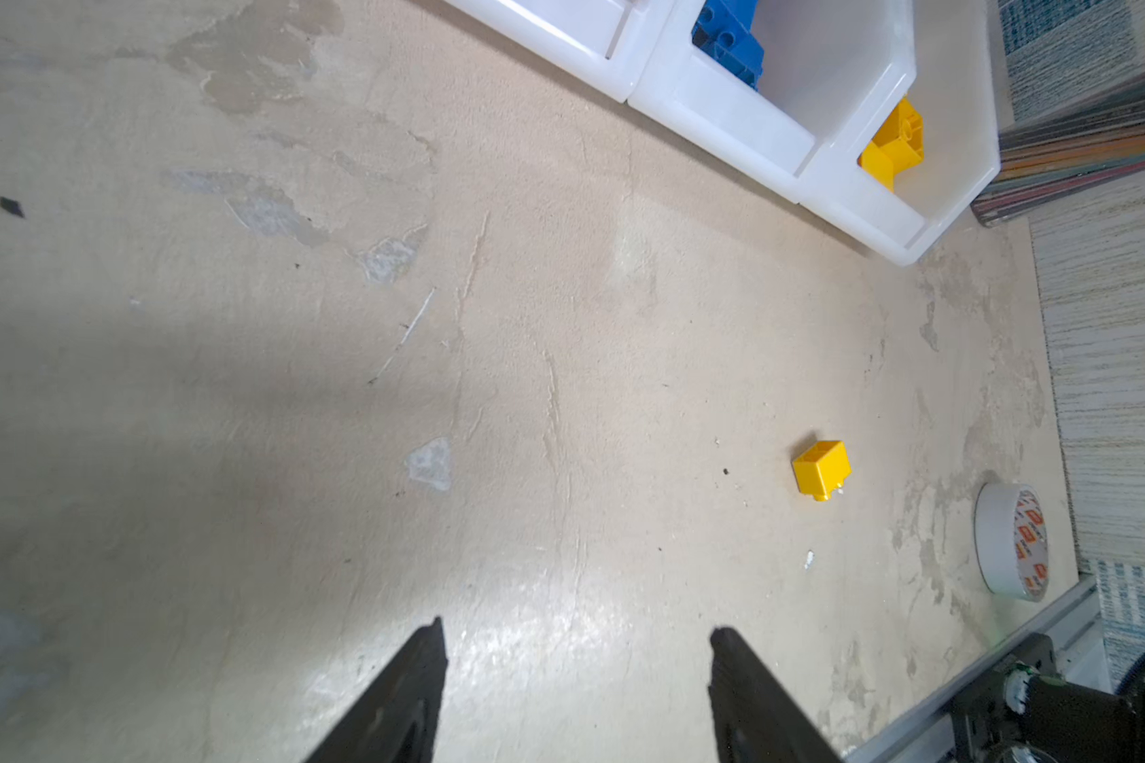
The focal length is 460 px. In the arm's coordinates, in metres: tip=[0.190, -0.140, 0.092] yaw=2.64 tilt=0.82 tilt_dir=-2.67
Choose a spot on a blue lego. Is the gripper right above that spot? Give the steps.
Blue lego: at (721, 29)
Going straight down, the gripper lands at: (455, 586)
Error right in the picture ≈ 0.113 m
Error up in the picture ≈ 0.246 m
Picture right, in the arm's axes = (cos(yaw), sin(yaw)) = (cos(2.64), sin(2.64)) = (-0.877, 0.481)
Picture up, in the arm's axes = (-sin(yaw), cos(yaw)) = (-0.481, -0.877)
Move = error right · picture right + error up · picture up = 0.113 · (-0.877, 0.481) + 0.246 · (-0.481, -0.877) = (-0.217, -0.161) m
Target = tip + move = (0.190, -0.140) + (-0.217, -0.161) = (-0.027, -0.301) m
Distance to move = √((-0.217)² + (-0.161)²) = 0.270 m
Lined up (within 0.02 m)? 0.270 ≥ 0.02, so no
